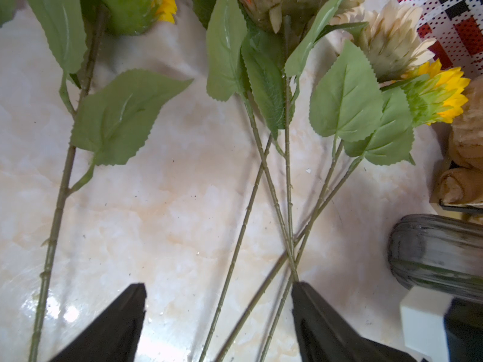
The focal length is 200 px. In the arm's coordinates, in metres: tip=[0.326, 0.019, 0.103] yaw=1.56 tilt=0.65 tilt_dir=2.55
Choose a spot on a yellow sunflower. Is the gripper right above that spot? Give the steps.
Yellow sunflower: pixel (436, 100)
Spot straight below the gripper: (177, 246)
Error right in the image ≈ 0.289 m
Error up in the image ≈ 0.144 m
Image right, in the arm's axes = (cos(yaw), sin(yaw)) = (cos(1.56), sin(1.56)) = (0.011, 1.000)
Image up, in the arm's axes = (-sin(yaw), cos(yaw)) = (-1.000, 0.011)
Move = error right · image right + error up · image up = 0.289 · (0.011, 1.000) + 0.144 · (-1.000, 0.011) = (-0.141, 0.291) m
New position = tip + move = (0.326, 0.019) + (-0.141, 0.291) = (0.185, 0.310) m
Distance to move = √((-0.141)² + 0.291²) = 0.323 m
Lined up (within 0.02 m)? 0.323 ≥ 0.02, so no
